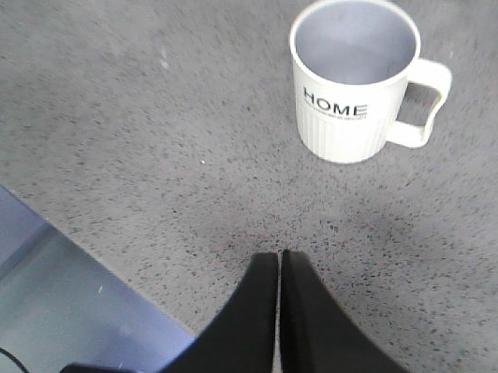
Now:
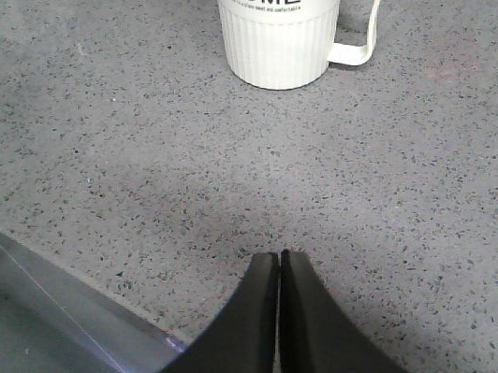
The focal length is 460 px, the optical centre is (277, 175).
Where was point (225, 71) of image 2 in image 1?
[295, 138]
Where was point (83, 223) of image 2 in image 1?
[181, 279]
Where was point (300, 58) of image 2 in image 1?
[362, 145]
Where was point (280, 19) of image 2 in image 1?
[348, 123]
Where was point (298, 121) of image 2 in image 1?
[355, 197]
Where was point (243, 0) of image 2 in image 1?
[318, 107]
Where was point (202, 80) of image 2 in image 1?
[276, 147]
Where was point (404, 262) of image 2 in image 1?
[431, 345]
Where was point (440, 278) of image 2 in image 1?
[458, 362]
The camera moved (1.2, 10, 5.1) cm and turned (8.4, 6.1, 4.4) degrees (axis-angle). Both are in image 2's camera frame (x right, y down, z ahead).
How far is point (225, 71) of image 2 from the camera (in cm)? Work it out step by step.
Same point in image 1: (295, 138)
Lens distortion: small
With the camera's turn undone = (295, 138) rotated by (-8.4, -6.1, -4.4) degrees = (246, 206)
Parallax in y = 206 - 71 = 135 px
Pixels from centre = 206 - 175 = 31 px
Depth = (focal length * move down - pixels from centre * move ahead) / parallax = (460 * 10 - 31 * 5.1) / 135 = (4600 - 158.1) / 135 = 4441.9 / 135 = 32.9 cm
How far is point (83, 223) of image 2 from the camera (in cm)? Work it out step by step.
Same point in image 1: (181, 279)
Lens distortion: small
With the camera's turn undone = (181, 279) rotated by (-8.4, -6.1, -4.4) degrees = (134, 367)
Parallax in y = 367 - 223 = 144 px
Pixels from centre = 367 - 175 = 192 px
Depth = (focal length * move down - pixels from centre * move ahead) / parallax = (460 * 10 - 192 * 5.1) / 144 = (4600 - 979.2) / 144 = 3620.8 / 144 = 25.1 cm
